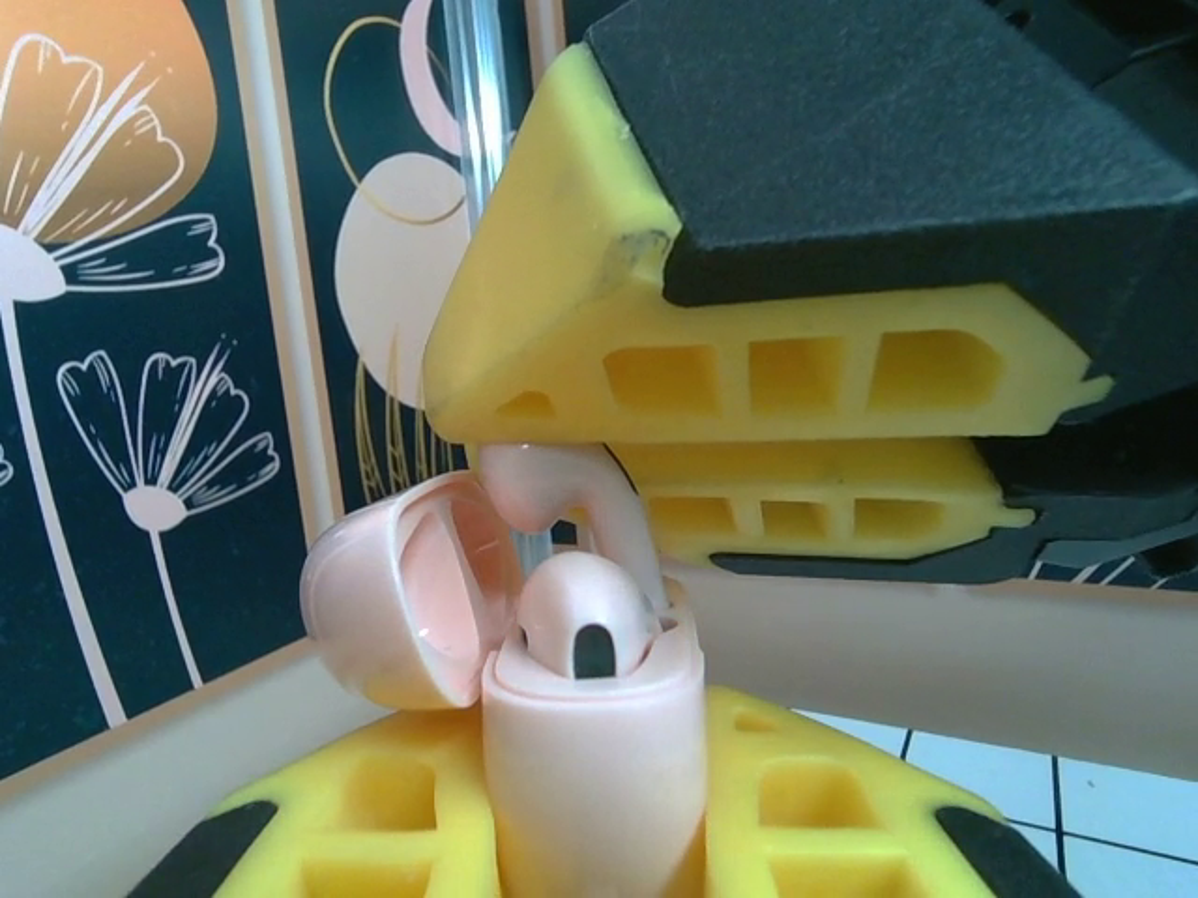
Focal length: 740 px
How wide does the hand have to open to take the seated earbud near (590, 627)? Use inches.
0.5 in
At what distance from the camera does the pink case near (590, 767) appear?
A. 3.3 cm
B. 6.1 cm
B
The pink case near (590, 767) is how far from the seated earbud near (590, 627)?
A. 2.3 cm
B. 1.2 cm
B
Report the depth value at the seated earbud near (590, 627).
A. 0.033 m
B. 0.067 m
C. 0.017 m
B
